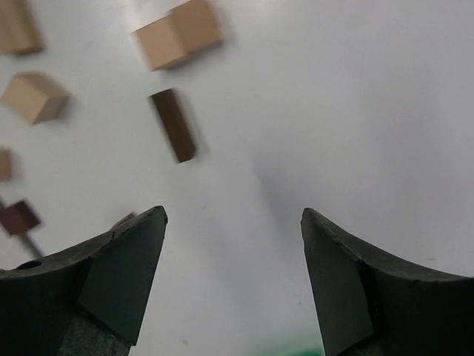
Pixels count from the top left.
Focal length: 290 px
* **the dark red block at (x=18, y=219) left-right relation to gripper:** left
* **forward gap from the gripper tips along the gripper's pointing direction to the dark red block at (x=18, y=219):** 7 centimetres
